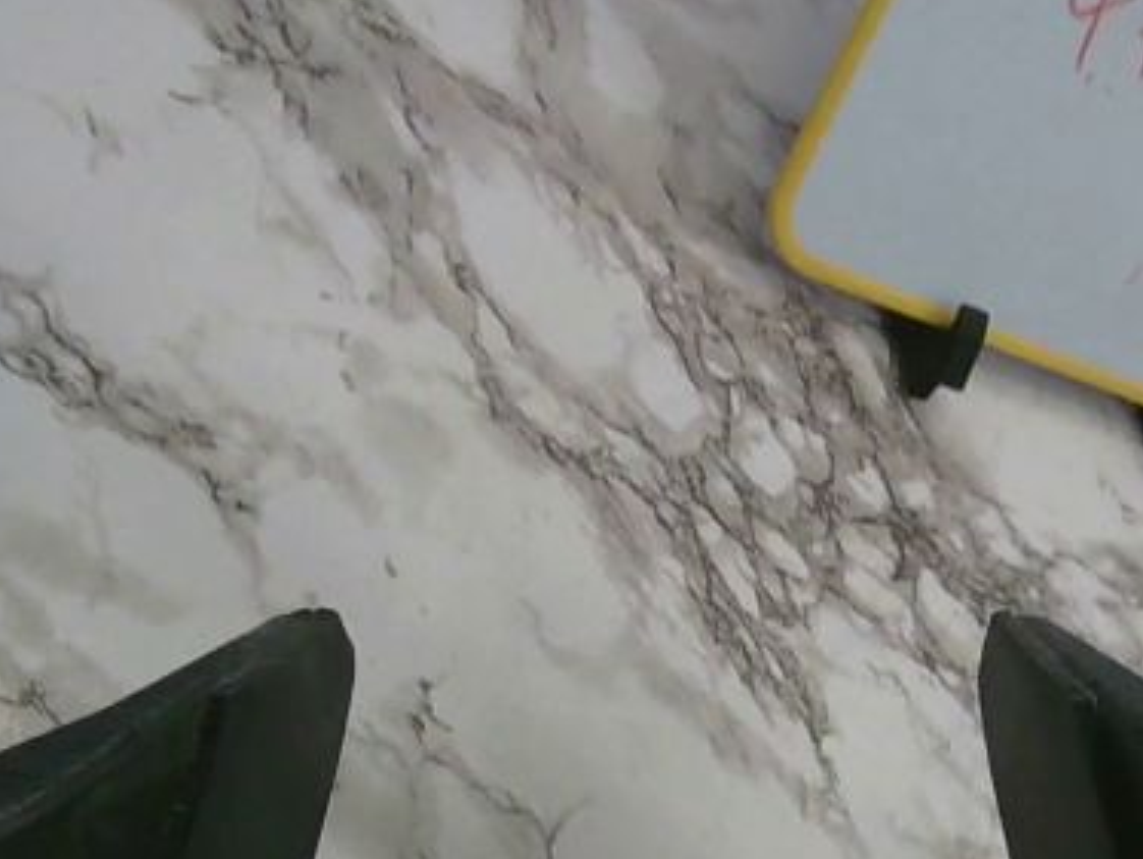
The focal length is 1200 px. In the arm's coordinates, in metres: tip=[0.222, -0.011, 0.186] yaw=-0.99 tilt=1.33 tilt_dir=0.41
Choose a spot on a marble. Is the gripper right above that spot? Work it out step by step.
Marble: at (334, 99)
Going straight down, the gripper lands at: (276, 821)
Offset right in the picture ≈ -0.013 m, after correcting for the viewing angle (in raw pixels, the point is right of the landing spot)
Offset up in the picture ≈ 0.211 m
Picture right, in the arm's axes = (cos(yaw), sin(yaw)) = (cos(-0.99), sin(-0.99)) = (0.549, -0.836)
Picture up, in the arm's axes = (-sin(yaw), cos(yaw)) = (0.836, 0.549)
Move = offset right · picture right + offset up · picture up = -0.013 · (0.549, -0.836) + 0.211 · (0.836, 0.549) = (0.169, 0.127) m
Goal = tip + move = (0.222, -0.011) + (0.169, 0.127) = (0.391, 0.116) m
Length of the move = √(0.169² + 0.127²) = 0.211 m
Lined up (within 0.02 m)? 0.211 ≥ 0.02, so no
